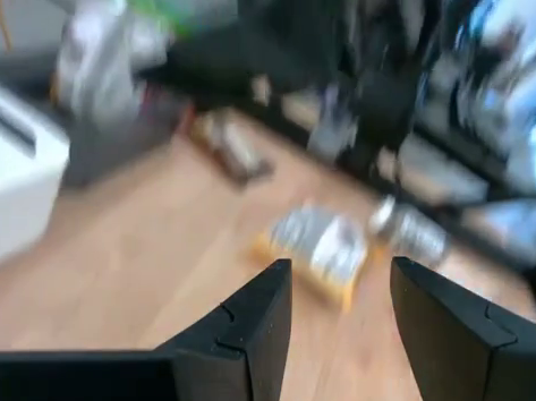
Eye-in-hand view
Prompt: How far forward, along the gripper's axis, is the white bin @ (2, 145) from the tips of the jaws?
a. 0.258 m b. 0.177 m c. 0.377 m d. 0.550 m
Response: b

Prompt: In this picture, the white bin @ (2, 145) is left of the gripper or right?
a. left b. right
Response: a

